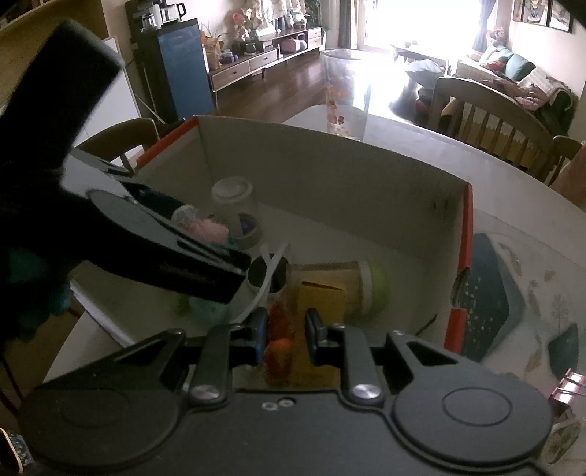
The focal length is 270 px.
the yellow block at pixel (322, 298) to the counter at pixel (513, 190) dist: 41.5 centimetres
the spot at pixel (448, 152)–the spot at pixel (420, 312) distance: 33.1 centimetres
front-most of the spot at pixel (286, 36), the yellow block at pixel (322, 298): the yellow block at pixel (322, 298)
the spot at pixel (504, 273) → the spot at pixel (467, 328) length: 9.8 centimetres
